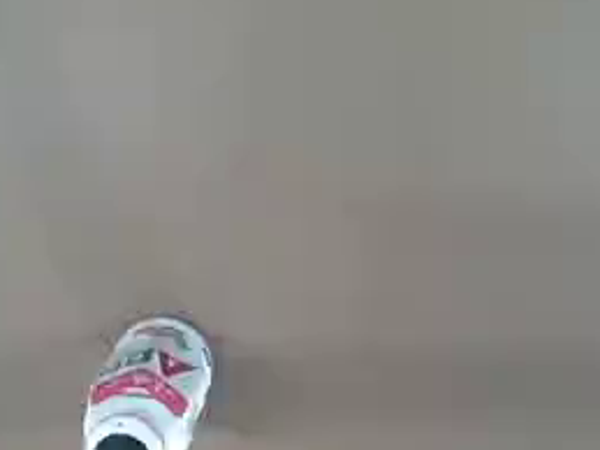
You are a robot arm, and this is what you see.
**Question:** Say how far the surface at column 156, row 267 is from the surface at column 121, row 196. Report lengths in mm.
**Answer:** It's about 53 millimetres.

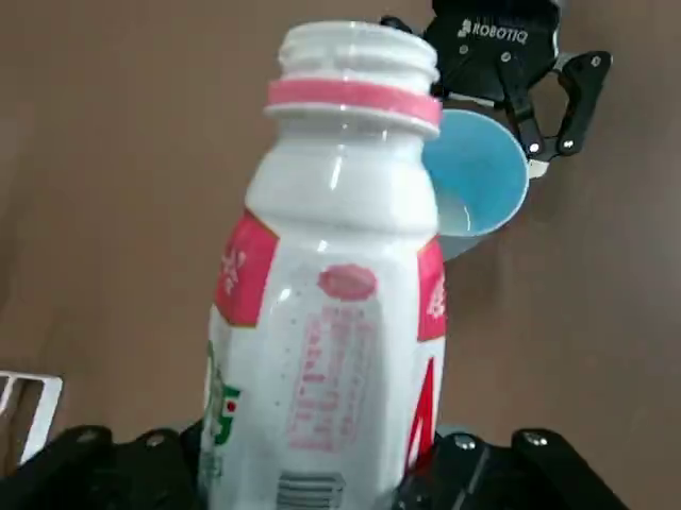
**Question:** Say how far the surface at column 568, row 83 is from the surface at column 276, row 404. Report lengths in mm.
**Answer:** It's about 275 millimetres.

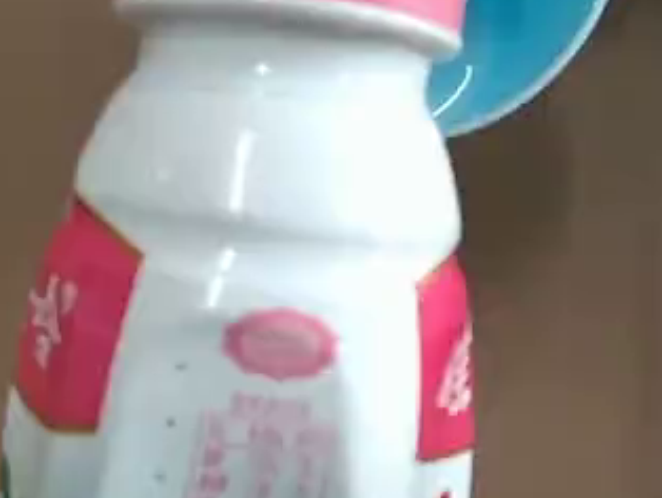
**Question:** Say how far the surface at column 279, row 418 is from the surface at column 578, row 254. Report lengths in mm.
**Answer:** It's about 166 millimetres.

